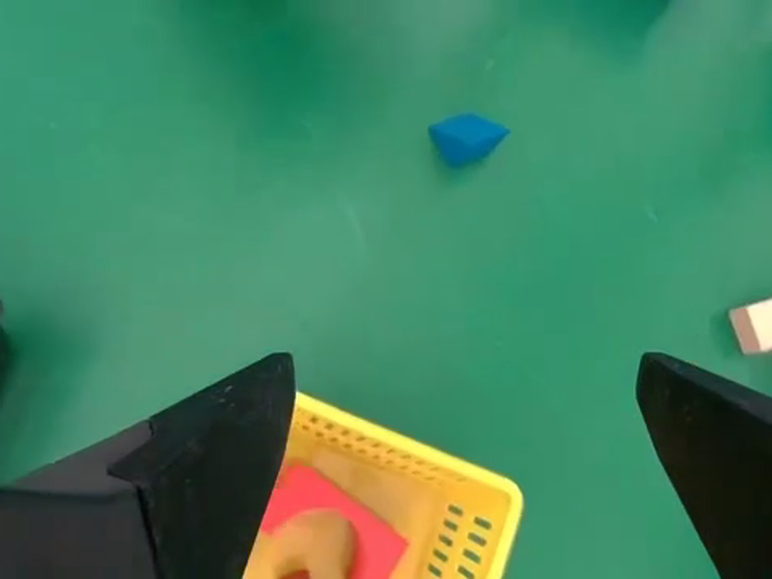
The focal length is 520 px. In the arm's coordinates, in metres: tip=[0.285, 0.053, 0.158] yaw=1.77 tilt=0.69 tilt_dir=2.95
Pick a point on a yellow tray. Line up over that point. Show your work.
Yellow tray: pixel (444, 500)
Where the gripper would land: (345, 418)
Gap right in the image: about 0.047 m
Gap up in the image: about -0.038 m
Image right, in the arm's axes = (cos(yaw), sin(yaw)) = (cos(1.77), sin(1.77)) = (-0.198, 0.980)
Image up, in the arm's axes = (-sin(yaw), cos(yaw)) = (-0.980, -0.198)
Move = gap right * image right + gap up * image up = 0.047 * (-0.198, 0.980) + (-0.038) * (-0.980, -0.198) = (0.028, 0.054) m
New position = tip + move = (0.285, 0.053) + (0.028, 0.054) = (0.313, 0.107) m
Distance to move = sqrt(0.028^2 + 0.054^2) = 0.061 m
Lined up to begin with (within 0.02 m)? 0.061 >= 0.02, so no
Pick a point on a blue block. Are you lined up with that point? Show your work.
Blue block: pixel (467, 135)
Where the gripper would land: (345, 418)
Gap right in the image: about 0.058 m
Gap up in the image: about 0.151 m
Image right, in the arm's axes = (cos(yaw), sin(yaw)) = (cos(1.77), sin(1.77)) = (-0.198, 0.980)
Image up, in the arm's axes = (-sin(yaw), cos(yaw)) = (-0.980, -0.198)
Move = gap right * image right + gap up * image up = 0.058 * (-0.198, 0.980) + 0.151 * (-0.980, -0.198) = (-0.159, 0.027) m
New position = tip + move = (0.285, 0.053) + (-0.159, 0.027) = (0.126, 0.080) m
Distance to move = sqrt((-0.159)^2 + 0.027^2) = 0.161 m
Lined up (within 0.02 m)? 0.161 >= 0.02, so no
